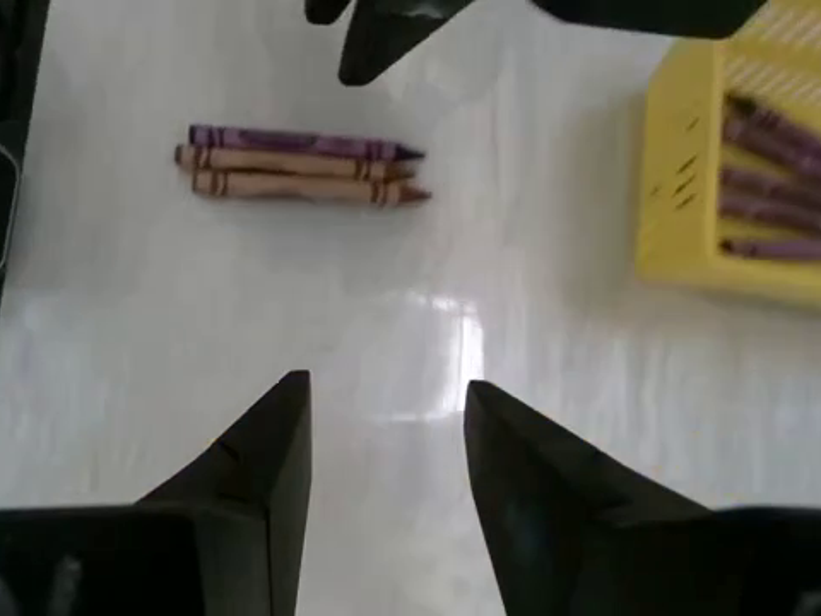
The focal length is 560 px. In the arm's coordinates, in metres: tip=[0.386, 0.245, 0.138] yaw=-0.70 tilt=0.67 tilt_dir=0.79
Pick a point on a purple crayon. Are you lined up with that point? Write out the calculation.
Purple crayon: pixel (206, 136)
Spot straight below the gripper: (354, 445)
Gap right in the picture ≈ -0.058 m
Gap up in the picture ≈ 0.112 m
Picture right, in the arm's axes = (cos(yaw), sin(yaw)) = (cos(-0.70), sin(-0.70)) = (0.765, -0.644)
Picture up, in the arm's axes = (-sin(yaw), cos(yaw)) = (0.644, 0.765)
Move = gap right × picture right + gap up × picture up = -0.058 × (0.765, -0.644) + 0.112 × (0.644, 0.765) = (0.028, 0.123) m
New position = tip + move = (0.386, 0.245) + (0.028, 0.123) = (0.414, 0.368) m
Distance to move = √(0.028² + 0.123²) = 0.126 m
Lined up (within 0.02 m)? 0.126 ≥ 0.02, so no
